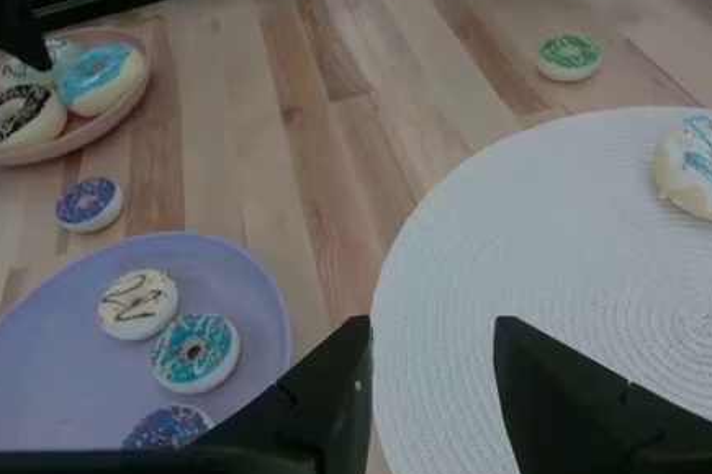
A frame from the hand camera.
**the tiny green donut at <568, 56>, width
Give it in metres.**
Approx. 0.047 meters.

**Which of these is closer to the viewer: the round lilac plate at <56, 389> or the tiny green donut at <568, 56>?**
The round lilac plate.

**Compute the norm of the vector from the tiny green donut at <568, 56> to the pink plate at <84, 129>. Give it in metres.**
Approx. 0.404 meters.

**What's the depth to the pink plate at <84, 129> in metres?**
Approx. 0.443 meters.

